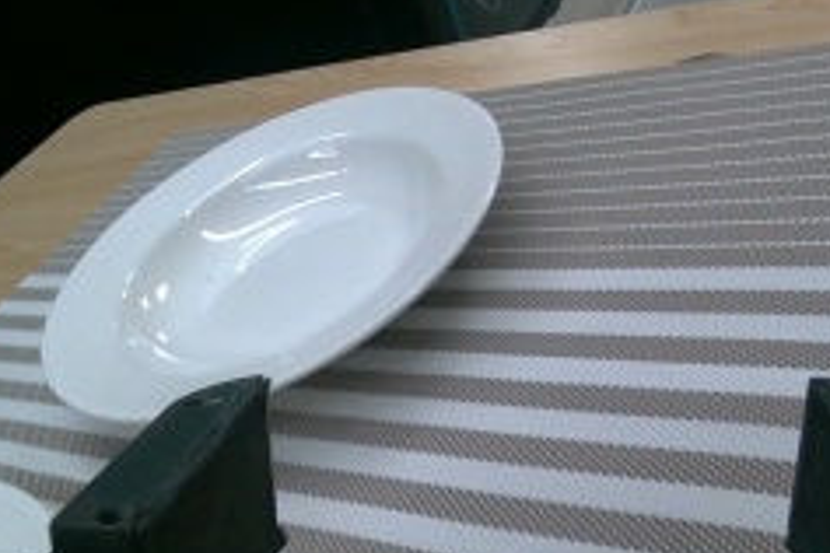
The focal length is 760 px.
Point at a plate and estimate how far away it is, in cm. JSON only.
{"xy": [288, 243], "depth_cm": 36.8}
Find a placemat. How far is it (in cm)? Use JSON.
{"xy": [530, 456], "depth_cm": 23.9}
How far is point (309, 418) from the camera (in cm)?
28.8
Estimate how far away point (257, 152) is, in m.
0.39
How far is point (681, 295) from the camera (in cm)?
26.2
